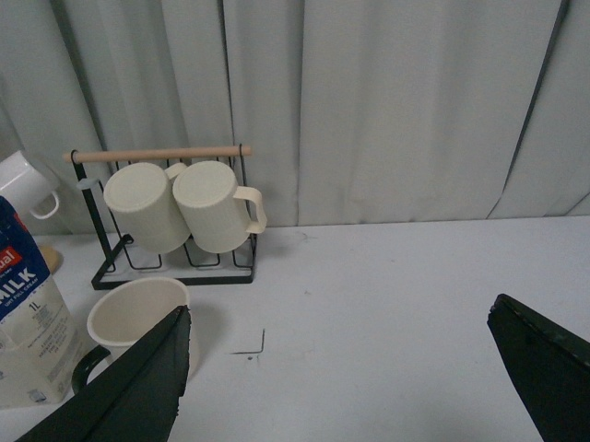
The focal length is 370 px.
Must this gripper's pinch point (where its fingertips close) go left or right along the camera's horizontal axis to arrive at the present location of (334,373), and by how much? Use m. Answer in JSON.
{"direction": "right", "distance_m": 0.033}

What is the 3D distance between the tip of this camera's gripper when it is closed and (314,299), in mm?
390

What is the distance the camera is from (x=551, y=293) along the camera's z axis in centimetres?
48.3

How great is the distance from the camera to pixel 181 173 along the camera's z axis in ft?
1.422

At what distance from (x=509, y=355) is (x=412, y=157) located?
1.656 ft

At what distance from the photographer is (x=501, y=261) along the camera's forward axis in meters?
0.545

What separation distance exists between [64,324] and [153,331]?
0.343 metres

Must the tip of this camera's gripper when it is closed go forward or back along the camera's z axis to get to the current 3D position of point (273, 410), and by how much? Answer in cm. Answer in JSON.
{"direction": "forward", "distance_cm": 25.1}

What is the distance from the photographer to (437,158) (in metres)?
0.562

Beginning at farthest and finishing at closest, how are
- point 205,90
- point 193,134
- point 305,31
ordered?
1. point 193,134
2. point 205,90
3. point 305,31

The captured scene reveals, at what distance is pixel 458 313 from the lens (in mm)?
455

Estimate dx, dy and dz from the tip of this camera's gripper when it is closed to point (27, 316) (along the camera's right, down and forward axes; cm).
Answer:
(-23.8, 5.5, 21.1)

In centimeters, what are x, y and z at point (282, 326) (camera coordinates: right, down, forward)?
(-1.6, 12.2, 44.3)

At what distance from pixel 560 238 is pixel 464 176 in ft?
0.632

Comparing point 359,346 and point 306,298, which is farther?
point 306,298

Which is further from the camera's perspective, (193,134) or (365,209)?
(365,209)

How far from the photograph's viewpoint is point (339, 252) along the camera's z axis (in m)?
0.571

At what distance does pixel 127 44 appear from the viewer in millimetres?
449

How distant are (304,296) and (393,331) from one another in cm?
12.0

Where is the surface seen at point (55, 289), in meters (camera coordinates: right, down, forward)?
(-0.227, 0.061, 0.344)

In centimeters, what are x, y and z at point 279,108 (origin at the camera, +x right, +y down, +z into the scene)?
(-2.2, -16.2, 50.6)

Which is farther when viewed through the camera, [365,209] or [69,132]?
[365,209]

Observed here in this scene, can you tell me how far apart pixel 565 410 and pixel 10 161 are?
23.29 inches

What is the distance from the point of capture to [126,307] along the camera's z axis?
1.239 feet

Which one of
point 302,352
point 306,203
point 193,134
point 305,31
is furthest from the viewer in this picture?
point 306,203

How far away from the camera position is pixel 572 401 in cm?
7.1

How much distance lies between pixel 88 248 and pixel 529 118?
70.8 cm
